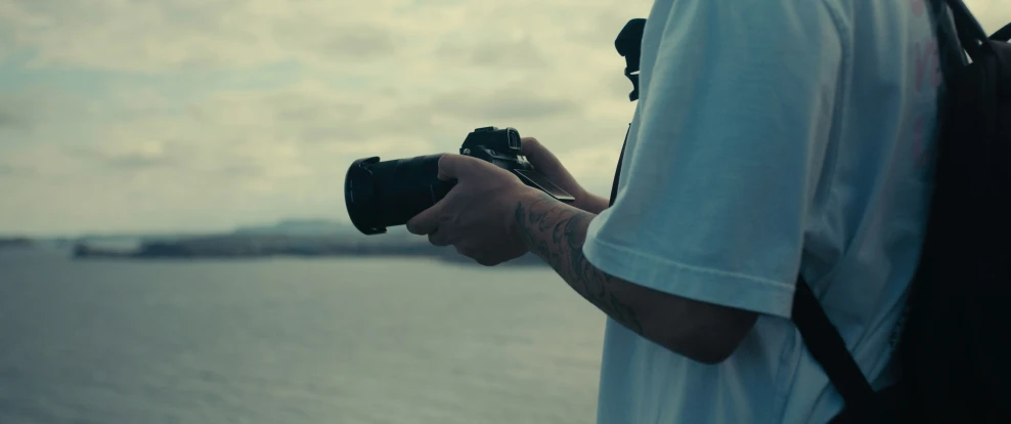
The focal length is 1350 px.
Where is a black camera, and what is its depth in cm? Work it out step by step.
Position in the image: (424, 184)
Endpoints: (344, 201), (524, 158)
Size in pixels = √((524 - 344)² + (201 - 158)²) = 185 px
Actual size ≈ 20.7 cm
Distance from the camera = focal length · actual size / size in pixels = 1350 · 20.7 / 185 = 151.1 cm
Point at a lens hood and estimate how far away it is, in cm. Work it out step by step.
Position in the image: (362, 197)
Endpoints: (357, 160), (367, 234)
Size in pixels = √((367 - 357)² + (234 - 160)²) = 75 px
Actual size ≈ 8.5 cm
Distance from the camera = focal length · actual size / size in pixels = 1350 · 8.5 / 75 = 153.0 cm
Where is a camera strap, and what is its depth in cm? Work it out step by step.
Position in the image: (618, 169)
Endpoints: (610, 206), (629, 124)
Size in pixels = √((629 - 610)² + (206 - 124)²) = 84 px
Actual size ≈ 7.2 cm
Distance from the camera = focal length · actual size / size in pixels = 1350 · 7.2 / 84 = 115.7 cm
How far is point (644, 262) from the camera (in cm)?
98.6
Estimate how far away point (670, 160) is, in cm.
98.4
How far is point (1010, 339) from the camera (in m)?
1.012
